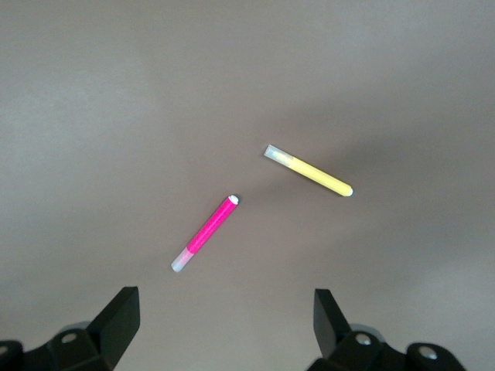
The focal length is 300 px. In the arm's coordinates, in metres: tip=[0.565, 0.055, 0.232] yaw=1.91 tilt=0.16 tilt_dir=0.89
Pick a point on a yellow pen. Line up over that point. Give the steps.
Yellow pen: at (277, 154)
Where the gripper would land: (223, 186)
Error right in the picture ≈ 0.069 m
Error up in the picture ≈ 0.041 m
Picture right, in the arm's axes = (cos(yaw), sin(yaw)) = (cos(1.91), sin(1.91)) = (-0.333, 0.943)
Picture up, in the arm's axes = (-sin(yaw), cos(yaw)) = (-0.943, -0.333)
Move = error right × picture right + error up × picture up = 0.069 × (-0.333, 0.943) + 0.041 × (-0.943, -0.333) = (-0.062, 0.051) m
Goal = tip + move = (0.565, 0.055) + (-0.062, 0.051) = (0.503, 0.106) m
Distance to move = √((-0.062)² + 0.051²) = 0.080 m
Lined up before the move (within 0.02 m)? 0.080 ≥ 0.02, so no
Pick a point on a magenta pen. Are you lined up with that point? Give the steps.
Magenta pen: at (227, 206)
Where the gripper would land: (223, 186)
Error right in the picture ≈ 0.004 m
Error up in the picture ≈ -0.025 m
Picture right, in the arm's axes = (cos(yaw), sin(yaw)) = (cos(1.91), sin(1.91)) = (-0.333, 0.943)
Picture up, in the arm's axes = (-sin(yaw), cos(yaw)) = (-0.943, -0.333)
Move = error right × picture right + error up × picture up = 0.004 × (-0.333, 0.943) + (-0.025) × (-0.943, -0.333) = (0.022, 0.012) m
Goal = tip + move = (0.565, 0.055) + (0.022, 0.012) = (0.587, 0.067) m
Distance to move = √(0.022² + 0.012²) = 0.025 m
Lined up (within 0.02 m)? 0.025 ≥ 0.02, so no
